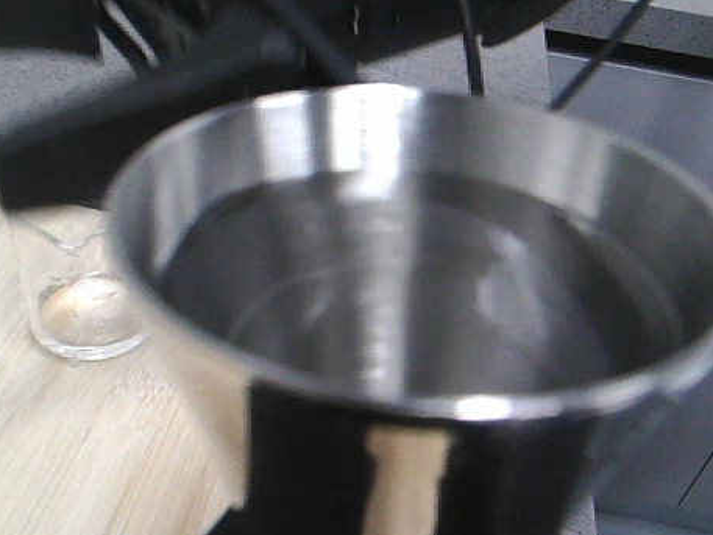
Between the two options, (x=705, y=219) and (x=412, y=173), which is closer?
(x=705, y=219)

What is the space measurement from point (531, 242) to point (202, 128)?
4.8cm

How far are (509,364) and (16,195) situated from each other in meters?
0.126

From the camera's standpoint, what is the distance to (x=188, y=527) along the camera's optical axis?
0.232 meters

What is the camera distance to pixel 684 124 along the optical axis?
0.759 metres

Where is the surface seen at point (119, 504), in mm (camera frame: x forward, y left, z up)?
(236, 71, -71)

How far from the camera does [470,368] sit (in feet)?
0.382

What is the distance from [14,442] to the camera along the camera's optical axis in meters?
0.248

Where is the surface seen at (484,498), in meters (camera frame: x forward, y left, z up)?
(0.060, -0.010, -0.018)

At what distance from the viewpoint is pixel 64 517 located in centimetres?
23.1

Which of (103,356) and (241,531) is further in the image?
(103,356)

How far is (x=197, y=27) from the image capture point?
0.682 feet

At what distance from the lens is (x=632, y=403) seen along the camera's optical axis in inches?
2.42

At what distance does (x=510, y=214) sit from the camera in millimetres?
111

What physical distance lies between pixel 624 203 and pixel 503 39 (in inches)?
9.48

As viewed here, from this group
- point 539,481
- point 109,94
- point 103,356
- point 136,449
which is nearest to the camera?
point 539,481

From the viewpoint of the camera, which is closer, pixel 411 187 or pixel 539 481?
pixel 539 481

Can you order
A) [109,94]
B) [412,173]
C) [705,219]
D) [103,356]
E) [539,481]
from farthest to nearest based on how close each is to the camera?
[103,356] → [109,94] → [412,173] → [705,219] → [539,481]

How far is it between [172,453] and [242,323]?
16.0 centimetres

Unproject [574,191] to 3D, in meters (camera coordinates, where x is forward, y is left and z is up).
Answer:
(0.104, -0.030, 0.010)

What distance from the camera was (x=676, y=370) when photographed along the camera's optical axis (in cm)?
6.7

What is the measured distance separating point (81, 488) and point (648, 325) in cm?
19.6

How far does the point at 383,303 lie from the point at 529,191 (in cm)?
2.8
